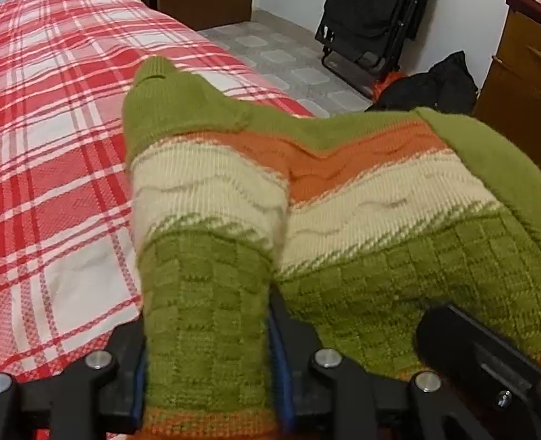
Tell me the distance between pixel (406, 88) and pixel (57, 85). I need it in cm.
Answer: ~148.2 cm
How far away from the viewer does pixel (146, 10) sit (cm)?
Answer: ~51.1 cm
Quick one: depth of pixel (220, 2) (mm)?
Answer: ~1995 mm
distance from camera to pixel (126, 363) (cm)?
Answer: ~7.6 cm
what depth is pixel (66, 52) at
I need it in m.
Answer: ~0.373 m
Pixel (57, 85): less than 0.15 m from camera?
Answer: No
